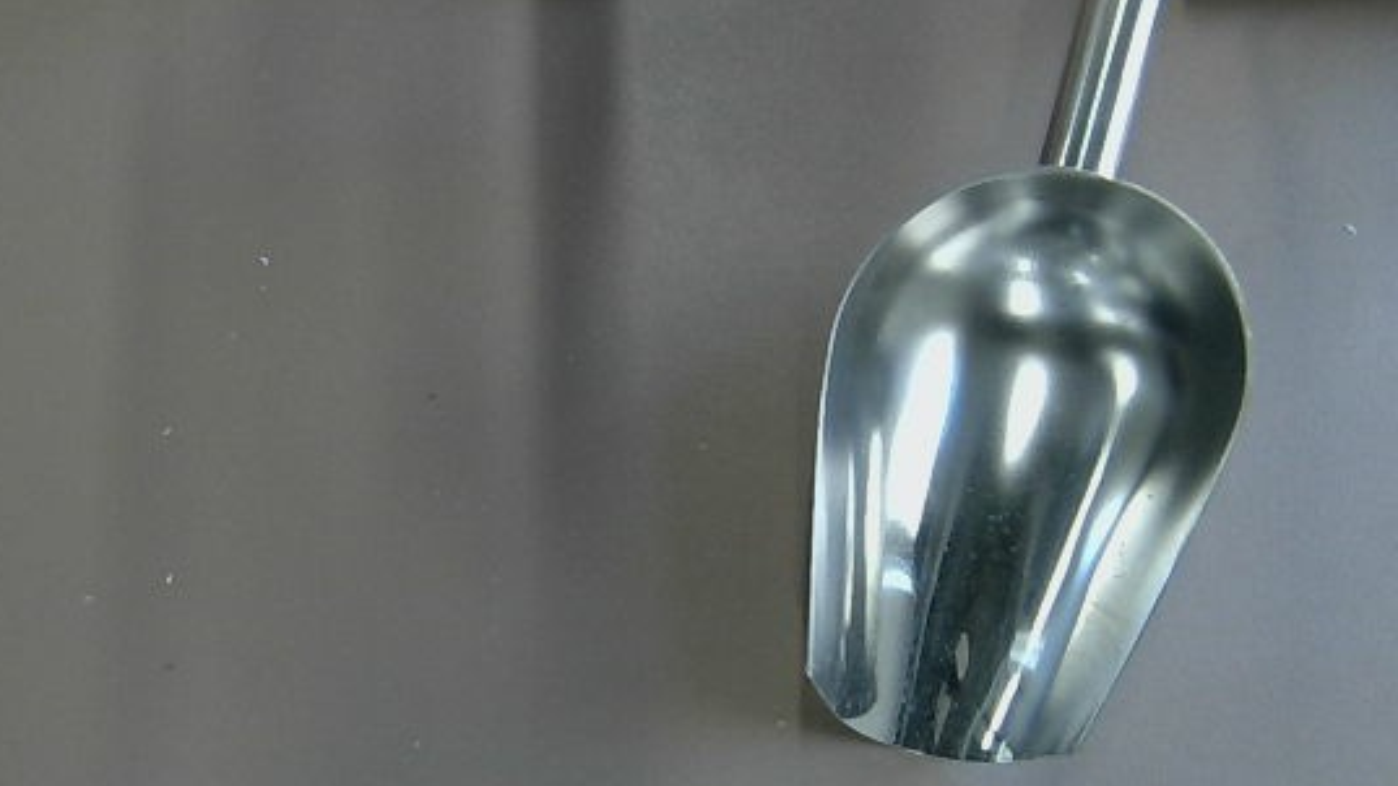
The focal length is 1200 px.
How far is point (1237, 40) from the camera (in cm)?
32.9
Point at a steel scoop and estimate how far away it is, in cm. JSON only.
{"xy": [1021, 469], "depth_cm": 30.4}
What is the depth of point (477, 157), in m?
0.347
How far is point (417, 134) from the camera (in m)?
0.350
